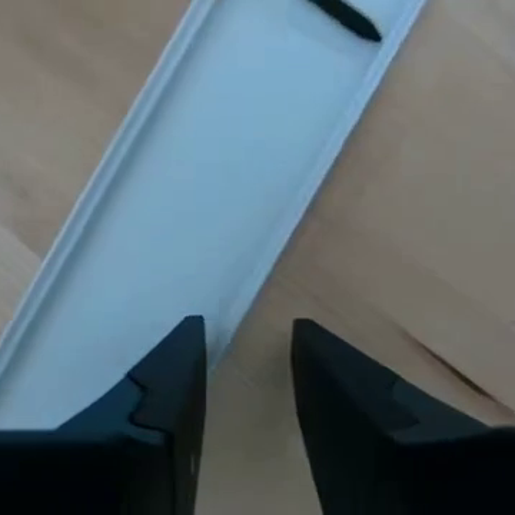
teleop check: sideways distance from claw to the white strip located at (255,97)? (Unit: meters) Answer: 0.004 to the right
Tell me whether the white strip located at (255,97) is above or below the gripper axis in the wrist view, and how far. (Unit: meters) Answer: 0.052 up
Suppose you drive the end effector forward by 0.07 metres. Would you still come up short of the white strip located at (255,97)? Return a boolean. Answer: False
